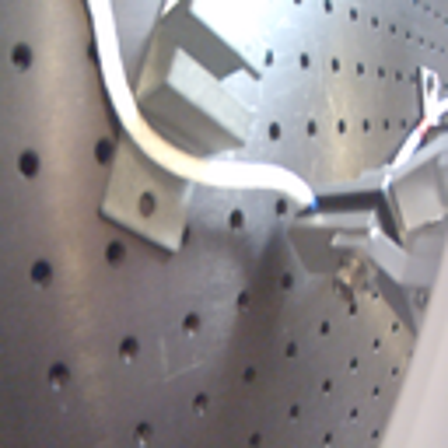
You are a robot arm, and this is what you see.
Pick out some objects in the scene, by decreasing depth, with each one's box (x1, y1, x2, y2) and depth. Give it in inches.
white cable: [392, 98, 448, 168], 8.3 in
white cable: [88, 0, 315, 206], 4.3 in
gray metal bracket: [102, 0, 259, 252], 3.4 in

